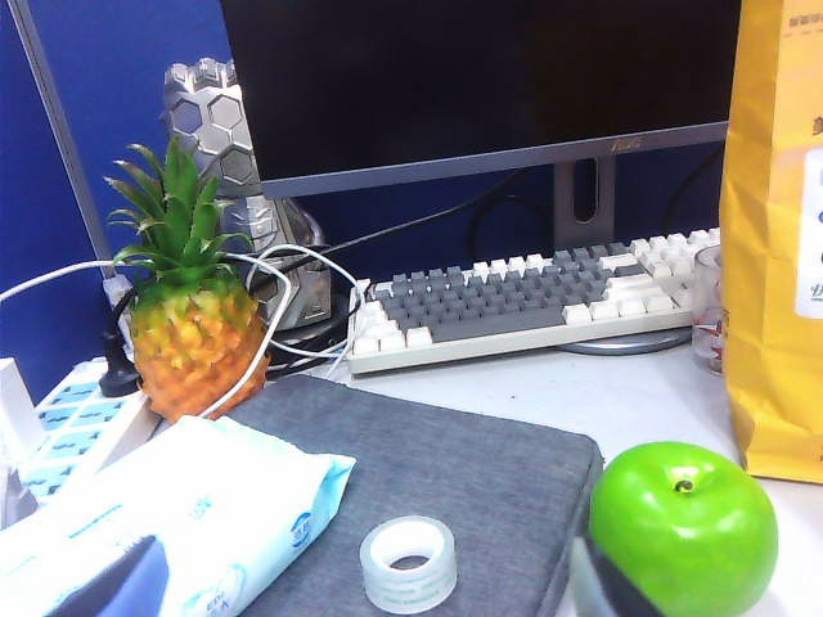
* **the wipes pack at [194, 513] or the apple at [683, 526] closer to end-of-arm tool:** apple
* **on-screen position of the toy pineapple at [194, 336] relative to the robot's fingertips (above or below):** above
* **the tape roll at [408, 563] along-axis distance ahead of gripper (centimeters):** 13
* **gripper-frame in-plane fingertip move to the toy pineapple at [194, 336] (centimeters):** left by 16; down by 15
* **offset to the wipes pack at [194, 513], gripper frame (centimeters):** left by 11; down by 15; forward by 14
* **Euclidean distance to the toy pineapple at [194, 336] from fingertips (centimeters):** 37
